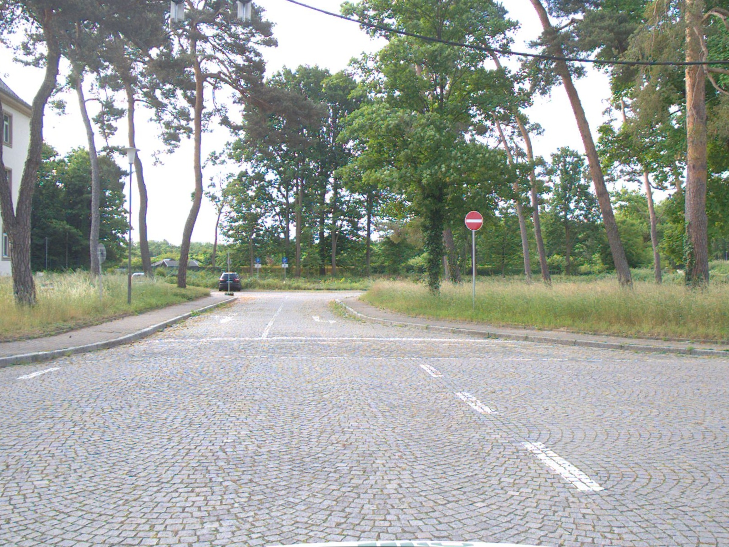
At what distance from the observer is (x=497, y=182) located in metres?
26.7

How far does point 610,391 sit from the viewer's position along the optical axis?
9.67m

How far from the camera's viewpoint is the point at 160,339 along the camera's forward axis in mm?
17771

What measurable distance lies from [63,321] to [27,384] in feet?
31.8

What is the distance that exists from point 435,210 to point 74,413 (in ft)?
70.0

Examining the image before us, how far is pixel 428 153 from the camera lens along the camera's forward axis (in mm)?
26302

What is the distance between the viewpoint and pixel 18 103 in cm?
4841

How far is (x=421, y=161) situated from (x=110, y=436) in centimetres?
2189

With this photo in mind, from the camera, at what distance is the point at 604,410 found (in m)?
8.38

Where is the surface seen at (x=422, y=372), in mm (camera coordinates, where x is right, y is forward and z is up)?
(908, 11434, -1468)

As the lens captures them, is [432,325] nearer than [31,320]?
No

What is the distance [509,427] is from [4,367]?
30.9 feet

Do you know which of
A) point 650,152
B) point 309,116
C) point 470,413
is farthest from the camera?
point 309,116

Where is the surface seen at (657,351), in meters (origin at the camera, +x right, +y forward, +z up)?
(6.40, 15.99, -1.62)

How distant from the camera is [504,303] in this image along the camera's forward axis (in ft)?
72.4

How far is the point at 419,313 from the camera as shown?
25.6 metres

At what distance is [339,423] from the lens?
754 centimetres

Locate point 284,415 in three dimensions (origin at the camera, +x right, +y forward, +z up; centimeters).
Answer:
(-84, 771, -142)

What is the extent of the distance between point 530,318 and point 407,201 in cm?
1046

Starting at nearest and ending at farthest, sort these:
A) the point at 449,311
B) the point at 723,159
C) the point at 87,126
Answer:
the point at 449,311, the point at 723,159, the point at 87,126

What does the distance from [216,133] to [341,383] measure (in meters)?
36.7

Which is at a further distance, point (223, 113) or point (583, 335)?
point (223, 113)

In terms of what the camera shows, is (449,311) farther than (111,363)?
Yes
